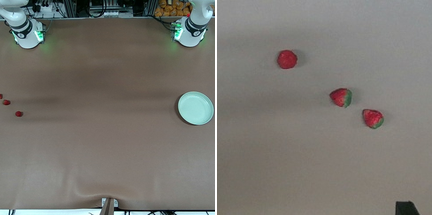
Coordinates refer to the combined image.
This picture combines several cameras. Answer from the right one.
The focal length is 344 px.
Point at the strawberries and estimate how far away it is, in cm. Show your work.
Pixel: (341, 97)
Opposite edges: (329, 97), (351, 97)
Apparent size = 351 - 329 = 22 px
True size ≈ 3.8 cm
Distance = focal length * true size / apparent size = 344 * 3.8 / 22 = 59.4 cm
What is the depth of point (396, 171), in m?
0.638
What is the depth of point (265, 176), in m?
0.651
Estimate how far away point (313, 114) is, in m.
0.612
